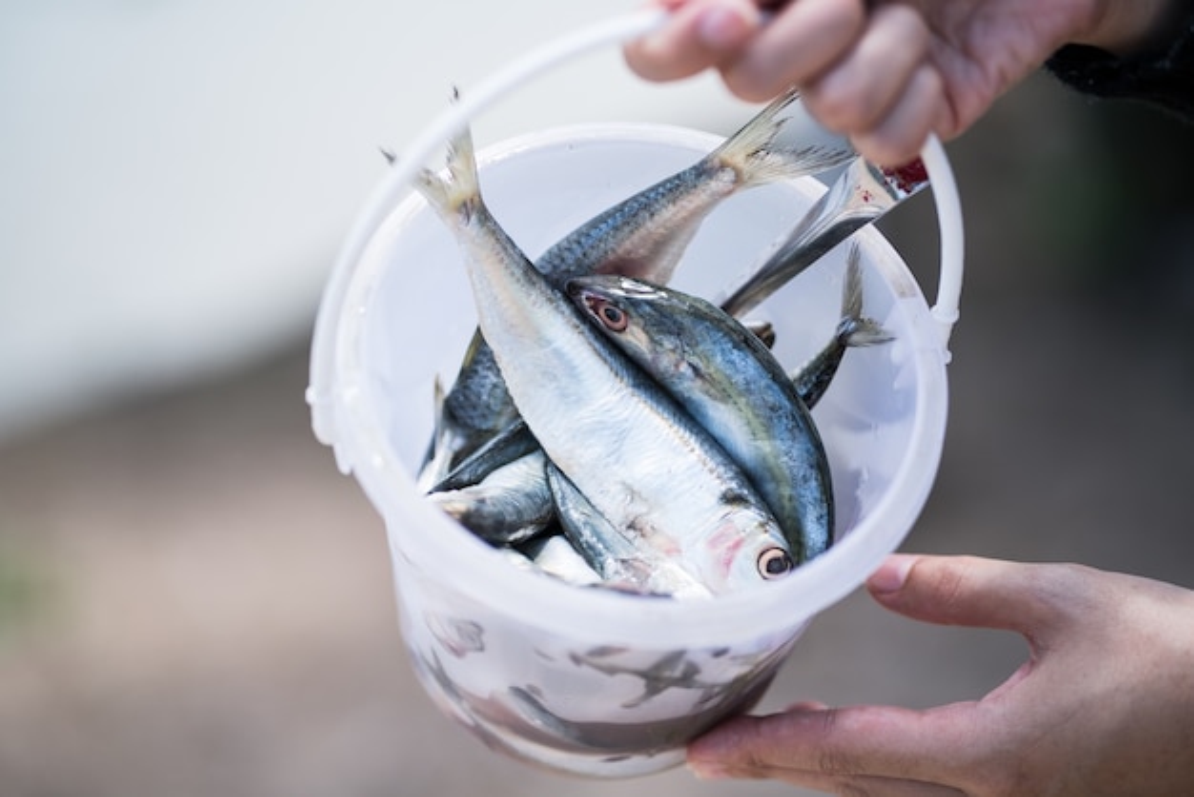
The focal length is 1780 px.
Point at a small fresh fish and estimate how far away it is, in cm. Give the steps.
Position in the image: (605, 408)
Edge pixels: (422, 176), (750, 584)
Span in the image = √((750 - 422)² + (584 - 176)²) = 523 px
Real span ≈ 15.2 cm
Depth = focal length · real span / span in the image = 1780 · 15.2 / 523 = 51.7 cm
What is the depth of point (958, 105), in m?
0.48
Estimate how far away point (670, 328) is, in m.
0.53
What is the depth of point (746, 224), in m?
0.58
